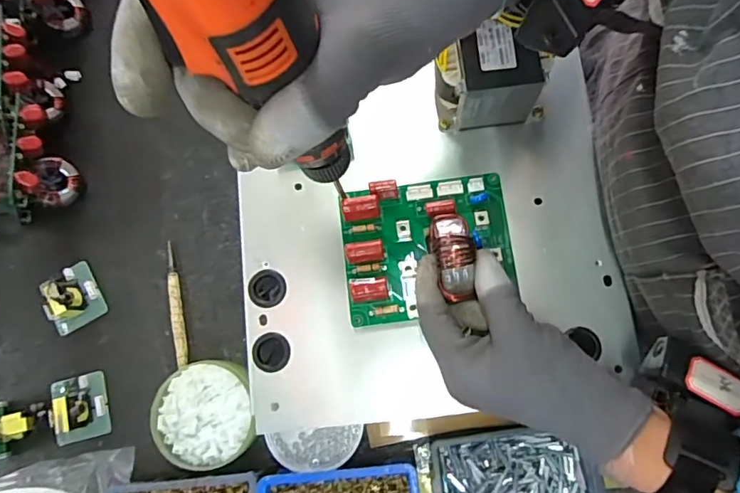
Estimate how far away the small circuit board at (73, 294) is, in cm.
53.7
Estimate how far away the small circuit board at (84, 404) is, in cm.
52.0
